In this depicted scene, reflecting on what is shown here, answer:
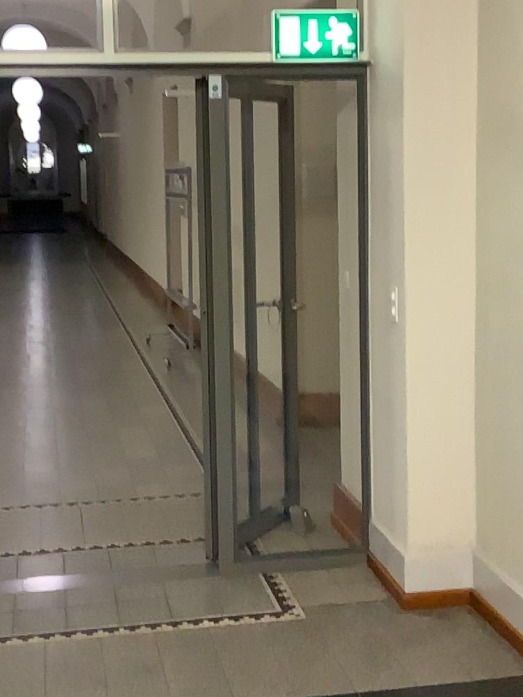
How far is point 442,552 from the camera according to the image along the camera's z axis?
443cm

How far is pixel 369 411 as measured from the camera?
449 centimetres

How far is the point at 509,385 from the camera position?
4075 mm

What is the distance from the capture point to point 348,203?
4.63 m

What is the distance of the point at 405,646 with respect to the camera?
405 centimetres

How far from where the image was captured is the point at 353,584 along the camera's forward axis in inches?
183

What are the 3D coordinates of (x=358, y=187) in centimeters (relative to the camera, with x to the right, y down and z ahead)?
(40, -66, 452)

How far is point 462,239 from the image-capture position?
14.1 ft

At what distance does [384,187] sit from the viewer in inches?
167

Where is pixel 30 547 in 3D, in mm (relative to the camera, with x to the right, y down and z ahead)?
(-1034, 885, 5004)

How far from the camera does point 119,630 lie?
4.20 meters
